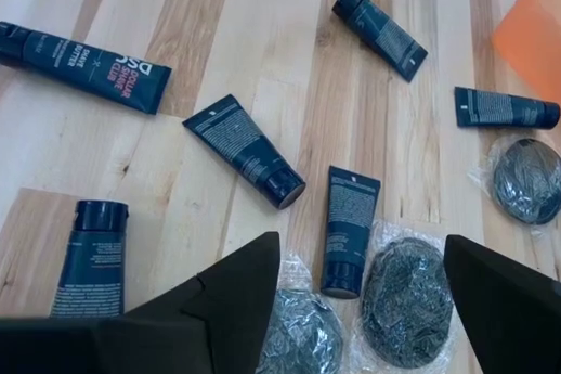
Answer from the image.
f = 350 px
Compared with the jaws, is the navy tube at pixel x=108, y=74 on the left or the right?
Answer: left
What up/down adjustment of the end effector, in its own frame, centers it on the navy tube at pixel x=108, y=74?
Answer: 44mm up
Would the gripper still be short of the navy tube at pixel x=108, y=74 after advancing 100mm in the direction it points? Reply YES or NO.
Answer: YES
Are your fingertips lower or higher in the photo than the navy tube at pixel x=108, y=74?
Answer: lower
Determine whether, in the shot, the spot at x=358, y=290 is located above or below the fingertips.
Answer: below
